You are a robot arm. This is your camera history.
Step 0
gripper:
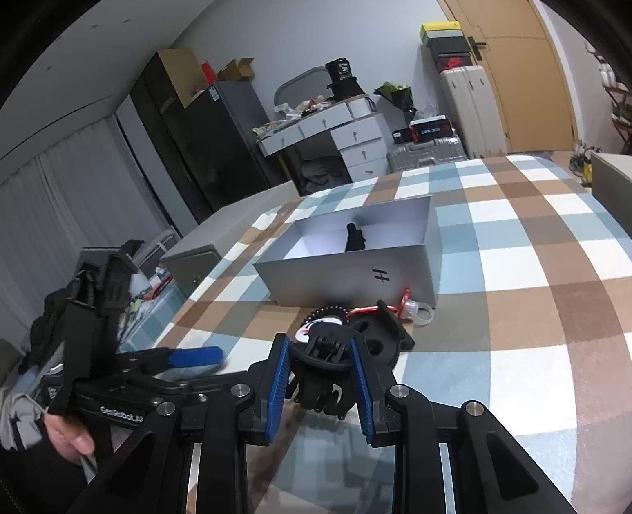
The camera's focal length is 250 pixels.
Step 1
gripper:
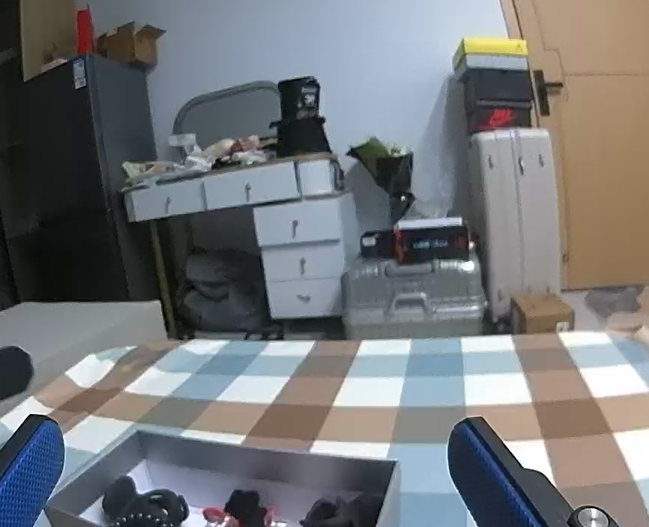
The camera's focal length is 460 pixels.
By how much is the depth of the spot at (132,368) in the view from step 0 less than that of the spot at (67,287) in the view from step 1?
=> 1.983 m
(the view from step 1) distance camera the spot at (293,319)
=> 1.922 m
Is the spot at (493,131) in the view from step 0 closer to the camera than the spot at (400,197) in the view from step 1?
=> yes
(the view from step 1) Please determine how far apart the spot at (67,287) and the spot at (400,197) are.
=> 1.714 m
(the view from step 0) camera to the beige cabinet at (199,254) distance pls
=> 0.593 m
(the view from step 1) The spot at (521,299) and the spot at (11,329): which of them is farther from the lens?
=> the spot at (521,299)
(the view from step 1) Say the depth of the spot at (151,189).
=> 1.899 m
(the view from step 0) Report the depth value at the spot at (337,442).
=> 0.132 m
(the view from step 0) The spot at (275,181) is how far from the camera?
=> 2.149 m
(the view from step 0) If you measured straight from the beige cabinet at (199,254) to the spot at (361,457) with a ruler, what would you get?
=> 0.590 m
